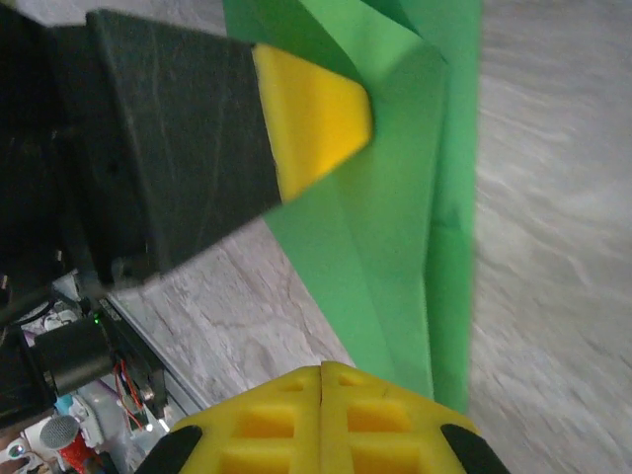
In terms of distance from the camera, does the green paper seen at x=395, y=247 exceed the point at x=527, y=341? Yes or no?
yes
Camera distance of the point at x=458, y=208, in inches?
I'd say 4.0 in.
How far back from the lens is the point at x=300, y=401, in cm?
Depth: 7.2 cm.
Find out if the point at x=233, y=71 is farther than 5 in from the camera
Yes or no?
no
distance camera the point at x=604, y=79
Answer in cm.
The depth is 7.4 cm.
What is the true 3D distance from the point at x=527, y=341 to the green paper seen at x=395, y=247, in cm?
It comes to 4.4 cm.
